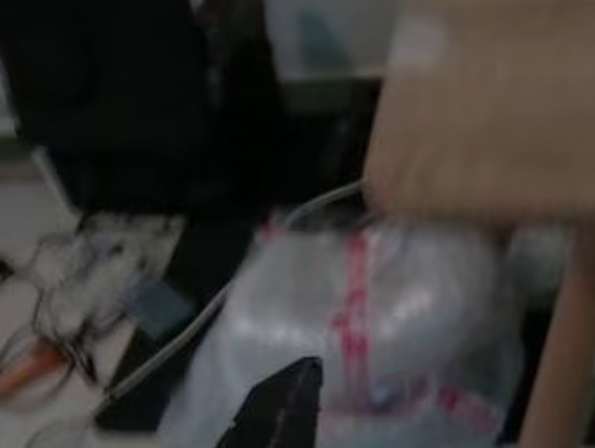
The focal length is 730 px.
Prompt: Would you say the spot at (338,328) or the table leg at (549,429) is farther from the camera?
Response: spot at (338,328)

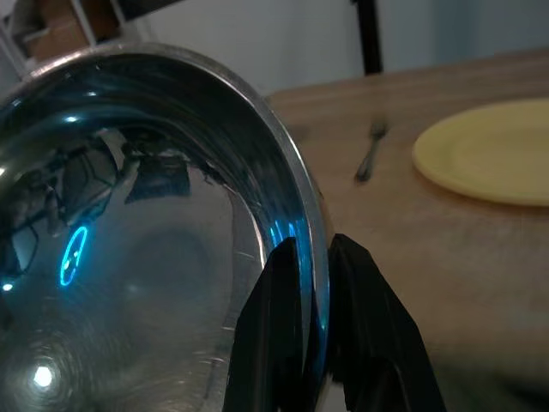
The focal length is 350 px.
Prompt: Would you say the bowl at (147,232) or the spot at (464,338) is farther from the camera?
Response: spot at (464,338)

